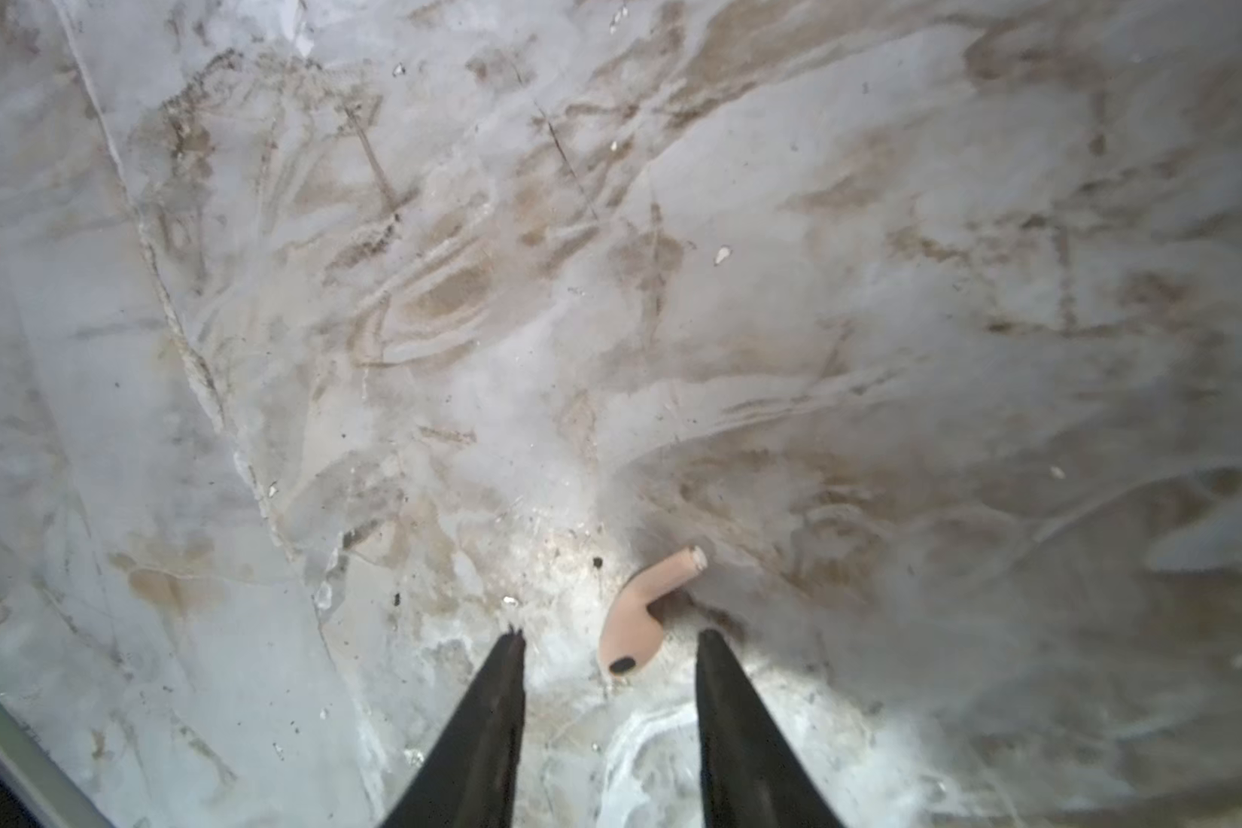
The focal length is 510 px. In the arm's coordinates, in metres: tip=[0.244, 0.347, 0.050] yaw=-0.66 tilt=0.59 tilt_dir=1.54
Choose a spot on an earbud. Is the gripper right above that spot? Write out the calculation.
Earbud: pixel (633, 631)
Spot straight below the gripper: (649, 593)
Offset right in the picture ~ -0.004 m
Offset up in the picture ~ -0.009 m
Picture right, in the arm's axes = (cos(yaw), sin(yaw)) = (cos(-0.66), sin(-0.66)) = (0.790, -0.613)
Picture up, in the arm's axes = (-sin(yaw), cos(yaw)) = (0.613, 0.790)
Move = offset right * picture right + offset up * picture up = -0.004 * (0.790, -0.613) + (-0.009) * (0.613, 0.790) = (-0.009, -0.005) m
Target = tip + move = (0.244, 0.347) + (-0.009, -0.005) = (0.235, 0.342) m
Length of the move = sqrt((-0.009)**2 + (-0.005)**2) = 0.010 m
Lined up (within 0.02 m)? 0.010 < 0.02, so yes
